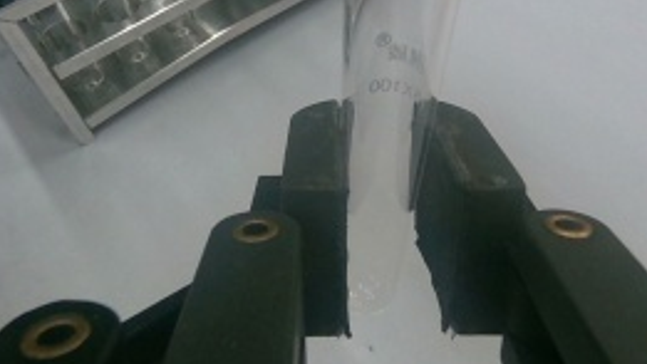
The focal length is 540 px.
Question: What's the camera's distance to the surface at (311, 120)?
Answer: 95 millimetres.

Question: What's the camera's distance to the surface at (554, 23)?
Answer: 258 millimetres.

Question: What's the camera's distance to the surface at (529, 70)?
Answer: 242 millimetres.

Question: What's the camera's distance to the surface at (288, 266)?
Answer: 67 millimetres.

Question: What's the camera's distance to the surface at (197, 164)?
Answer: 226 millimetres.

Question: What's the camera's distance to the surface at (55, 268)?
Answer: 205 millimetres.

